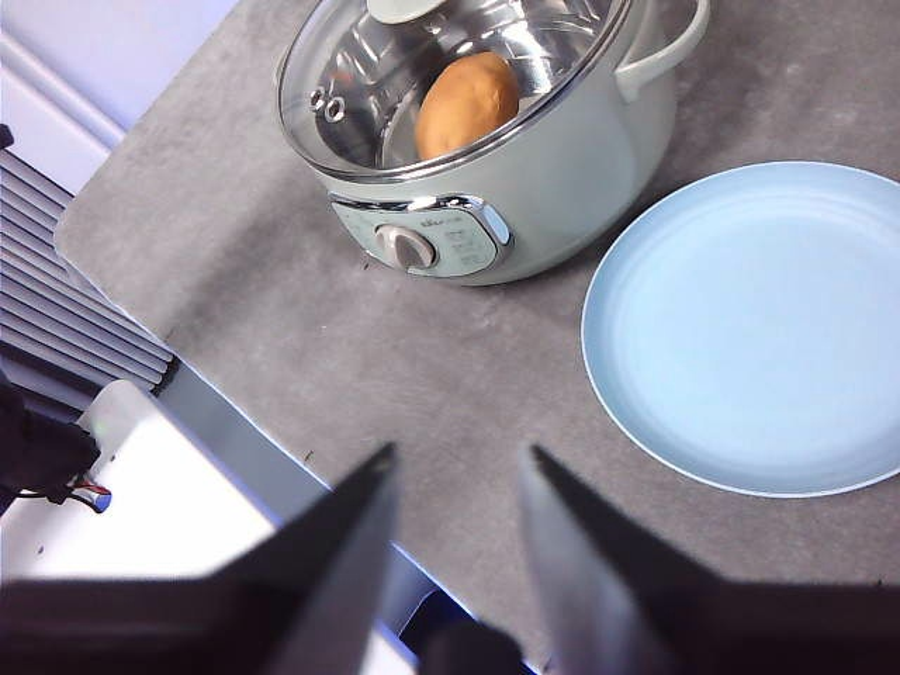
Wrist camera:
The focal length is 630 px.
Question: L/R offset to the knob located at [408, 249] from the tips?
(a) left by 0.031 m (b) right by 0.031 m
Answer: (a) left by 0.031 m

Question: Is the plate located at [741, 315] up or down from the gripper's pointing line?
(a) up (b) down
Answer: (b) down

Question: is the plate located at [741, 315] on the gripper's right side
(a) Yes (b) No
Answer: (a) Yes

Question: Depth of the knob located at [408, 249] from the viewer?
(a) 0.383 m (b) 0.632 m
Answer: (a) 0.383 m

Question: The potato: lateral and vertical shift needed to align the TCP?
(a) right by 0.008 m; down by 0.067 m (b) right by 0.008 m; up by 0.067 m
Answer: (b) right by 0.008 m; up by 0.067 m

